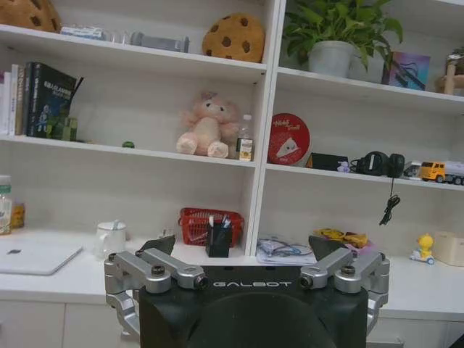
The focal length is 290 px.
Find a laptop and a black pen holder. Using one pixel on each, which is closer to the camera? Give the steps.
Laptop: pixel (32, 257), depth: about 80.3 cm
Black pen holder: pixel (218, 241), depth: about 99.3 cm
Depths: 80.3 < 99.3
Answer: laptop
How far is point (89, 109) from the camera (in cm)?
117.4
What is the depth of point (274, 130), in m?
1.192
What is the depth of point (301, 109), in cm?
127.4
